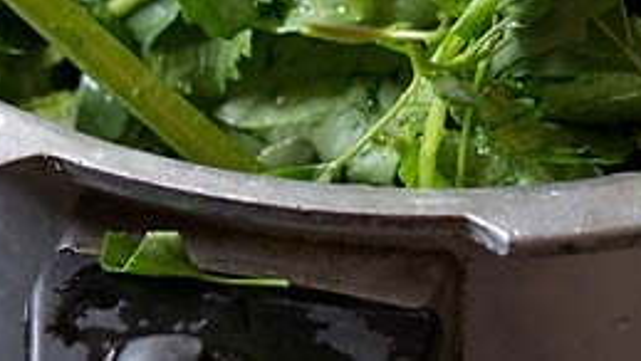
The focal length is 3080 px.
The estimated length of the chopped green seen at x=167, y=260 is 2.8 cm.
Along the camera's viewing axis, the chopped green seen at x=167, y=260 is 45.9 cm out.
